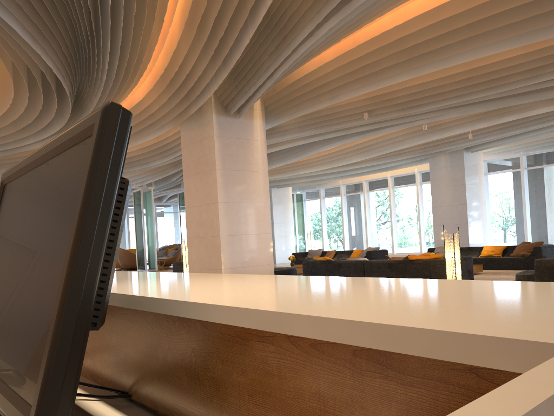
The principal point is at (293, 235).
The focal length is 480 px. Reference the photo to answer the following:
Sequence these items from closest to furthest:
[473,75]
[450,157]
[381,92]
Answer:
[473,75], [381,92], [450,157]

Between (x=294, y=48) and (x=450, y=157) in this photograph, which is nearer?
(x=294, y=48)

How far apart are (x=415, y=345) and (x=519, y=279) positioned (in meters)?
8.24

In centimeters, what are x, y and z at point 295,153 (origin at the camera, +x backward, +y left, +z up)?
(-1451, -6, 248)

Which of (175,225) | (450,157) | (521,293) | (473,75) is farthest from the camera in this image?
(175,225)

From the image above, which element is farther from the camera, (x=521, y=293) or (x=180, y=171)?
(x=180, y=171)

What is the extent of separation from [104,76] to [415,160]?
12.6 meters

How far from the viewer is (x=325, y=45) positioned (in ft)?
21.8

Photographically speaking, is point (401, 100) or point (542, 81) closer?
point (542, 81)

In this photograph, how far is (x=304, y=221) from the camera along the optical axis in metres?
24.2

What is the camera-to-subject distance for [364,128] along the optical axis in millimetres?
11042

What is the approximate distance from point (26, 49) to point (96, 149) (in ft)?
21.3

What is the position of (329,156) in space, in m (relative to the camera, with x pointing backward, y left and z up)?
(-15.99, -1.19, 2.65)

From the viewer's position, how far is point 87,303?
496mm

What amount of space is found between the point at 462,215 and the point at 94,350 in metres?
15.4

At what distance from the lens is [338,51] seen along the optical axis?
24.5 ft

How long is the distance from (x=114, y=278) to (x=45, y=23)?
579cm

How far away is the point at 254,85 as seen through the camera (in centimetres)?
762

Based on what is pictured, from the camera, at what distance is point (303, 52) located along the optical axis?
653 cm

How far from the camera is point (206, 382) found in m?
0.65

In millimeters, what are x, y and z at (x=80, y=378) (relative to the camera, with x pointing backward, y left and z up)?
(-1014, 449, -301)

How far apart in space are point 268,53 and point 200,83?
5.37 ft

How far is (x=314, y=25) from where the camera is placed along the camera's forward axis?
17.9 ft
